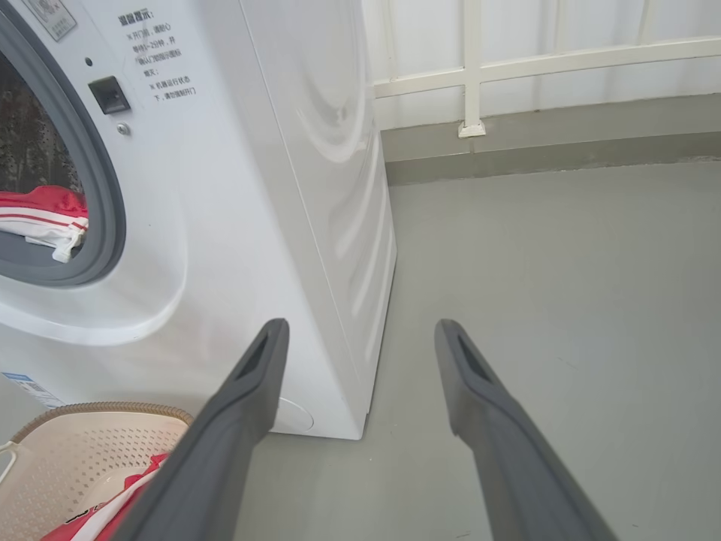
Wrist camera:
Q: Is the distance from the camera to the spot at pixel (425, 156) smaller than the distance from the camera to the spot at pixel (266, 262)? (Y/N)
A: N
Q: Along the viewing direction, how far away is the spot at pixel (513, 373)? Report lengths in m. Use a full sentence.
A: Seen from the camera, the spot at pixel (513, 373) lies at a depth of 0.51 meters.
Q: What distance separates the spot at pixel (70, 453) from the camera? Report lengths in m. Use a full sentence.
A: The spot at pixel (70, 453) lies at roughly 0.47 meters from the camera.
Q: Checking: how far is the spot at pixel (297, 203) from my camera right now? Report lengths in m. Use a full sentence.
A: The camera is separated from the spot at pixel (297, 203) by 0.29 meters.
